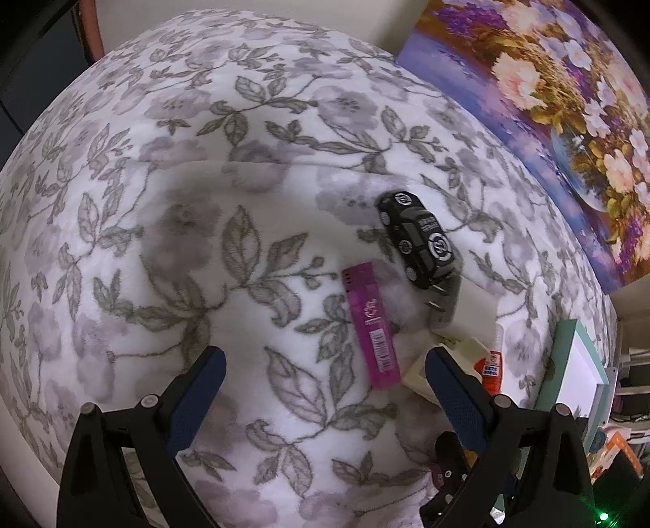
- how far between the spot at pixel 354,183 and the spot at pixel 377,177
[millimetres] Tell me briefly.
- The distance from the spot at pixel 354,183 to the spot at pixel 377,177 is 19 millimetres.
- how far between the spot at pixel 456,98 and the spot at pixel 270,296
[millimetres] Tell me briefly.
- The distance from the spot at pixel 456,98 to the spot at pixel 270,296 is 351 millimetres.
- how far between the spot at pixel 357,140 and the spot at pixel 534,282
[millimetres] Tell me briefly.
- The distance from the spot at pixel 357,140 to the spot at pixel 534,282 is 233 millimetres.
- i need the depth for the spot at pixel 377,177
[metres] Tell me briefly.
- From the lens, the spot at pixel 377,177 is about 0.169 metres away.
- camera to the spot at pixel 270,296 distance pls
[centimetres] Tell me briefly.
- In camera coordinates, the spot at pixel 270,296 has a depth of 15.0 centimetres.
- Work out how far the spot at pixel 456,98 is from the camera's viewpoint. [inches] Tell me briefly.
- The distance between the lens and the spot at pixel 456,98 is 9.5 inches.
